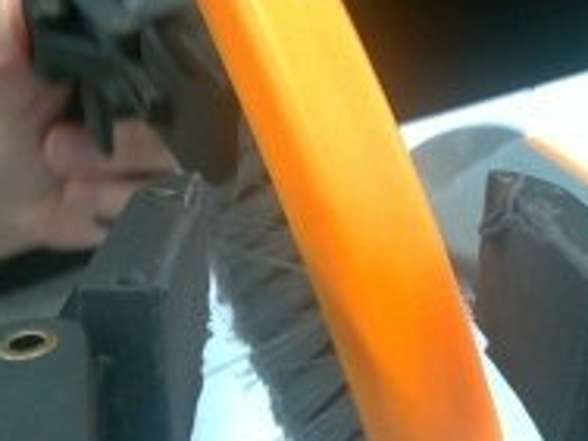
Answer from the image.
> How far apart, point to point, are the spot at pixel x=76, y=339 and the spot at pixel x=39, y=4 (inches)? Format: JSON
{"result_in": 5.1}
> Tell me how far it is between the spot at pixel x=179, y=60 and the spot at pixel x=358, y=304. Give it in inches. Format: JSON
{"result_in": 3.4}
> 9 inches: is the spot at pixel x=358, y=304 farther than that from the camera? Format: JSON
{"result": false}
